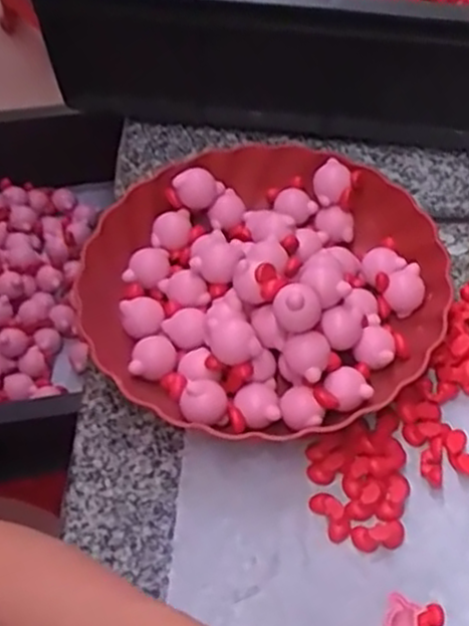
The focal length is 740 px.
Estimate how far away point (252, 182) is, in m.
0.47
